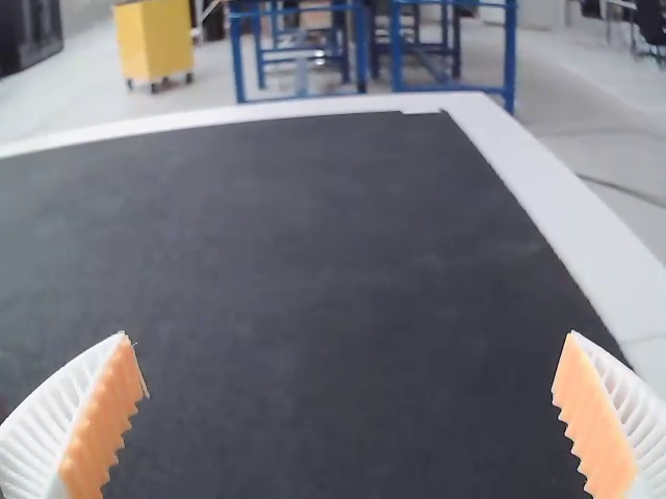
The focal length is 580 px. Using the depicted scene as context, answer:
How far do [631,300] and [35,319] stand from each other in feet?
1.76

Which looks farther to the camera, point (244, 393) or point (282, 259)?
point (282, 259)

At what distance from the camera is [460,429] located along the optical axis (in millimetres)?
335

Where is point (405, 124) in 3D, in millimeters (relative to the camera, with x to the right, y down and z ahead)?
(103, -220, 892)

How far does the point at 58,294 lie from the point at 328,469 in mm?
332

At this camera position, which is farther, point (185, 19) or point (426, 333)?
point (185, 19)

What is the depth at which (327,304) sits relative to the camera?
465 mm

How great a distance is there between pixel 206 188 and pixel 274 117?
30.8 centimetres

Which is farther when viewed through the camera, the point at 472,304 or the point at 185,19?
the point at 185,19

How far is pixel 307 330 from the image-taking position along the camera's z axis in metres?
0.44

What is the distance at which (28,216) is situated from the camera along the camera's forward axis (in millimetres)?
670

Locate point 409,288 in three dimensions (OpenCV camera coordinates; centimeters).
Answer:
(5.7, 2.2, 47.8)

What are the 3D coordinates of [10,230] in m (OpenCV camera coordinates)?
(-0.434, -0.042, 0.634)

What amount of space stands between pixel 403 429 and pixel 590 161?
2786 millimetres

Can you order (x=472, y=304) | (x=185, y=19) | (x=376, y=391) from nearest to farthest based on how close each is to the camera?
(x=376, y=391), (x=472, y=304), (x=185, y=19)

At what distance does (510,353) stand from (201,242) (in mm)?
328

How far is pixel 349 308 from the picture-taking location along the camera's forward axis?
45.9cm

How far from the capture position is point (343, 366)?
0.40m

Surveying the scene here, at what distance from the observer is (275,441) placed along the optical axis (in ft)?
1.10

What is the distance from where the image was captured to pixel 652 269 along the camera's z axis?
483mm

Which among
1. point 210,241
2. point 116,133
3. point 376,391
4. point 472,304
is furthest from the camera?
point 116,133

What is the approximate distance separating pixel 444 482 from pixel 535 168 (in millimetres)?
520

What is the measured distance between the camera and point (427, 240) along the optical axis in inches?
21.63
